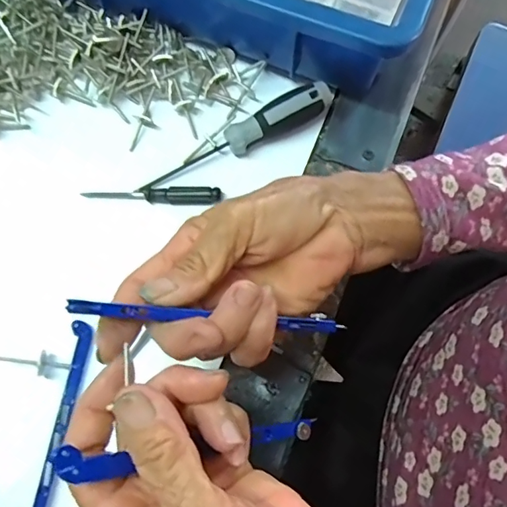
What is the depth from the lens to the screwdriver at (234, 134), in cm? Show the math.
Opposite edges: (139, 191), (332, 88)
Real size across the view ≈ 14.8 cm
Size in pixels = sqrt((332 - 139)^2 + (191 - 88)^2) = 219 px
Focal length ≈ 480 px
Depth = focal length * real size / size in pixels = 480 * 14.8 / 219 = 32.4 cm
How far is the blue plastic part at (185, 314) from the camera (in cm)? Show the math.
Opposite edges: (65, 309), (339, 324)
Real size across the view ≈ 12.1 cm
Size in pixels = sqrt((339 - 65)^2 + (324 - 309)^2) = 274 px
Depth = focal length * real size / size in pixels = 480 * 12.1 / 274 = 21.2 cm
